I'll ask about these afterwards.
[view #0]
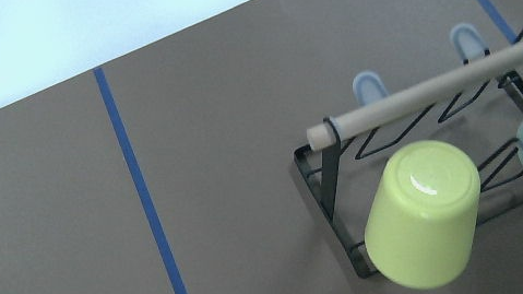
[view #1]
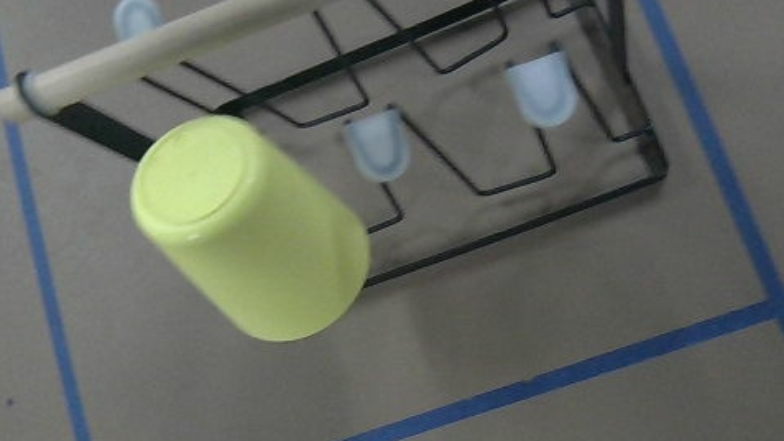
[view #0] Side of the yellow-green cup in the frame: right.
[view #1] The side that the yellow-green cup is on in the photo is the left.
